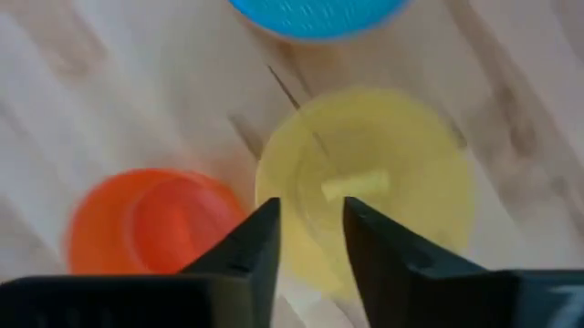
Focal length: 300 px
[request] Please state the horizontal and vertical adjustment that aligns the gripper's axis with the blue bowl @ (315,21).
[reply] 0.002 metres right and 0.070 metres up
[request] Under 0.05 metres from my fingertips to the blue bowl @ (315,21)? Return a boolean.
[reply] False
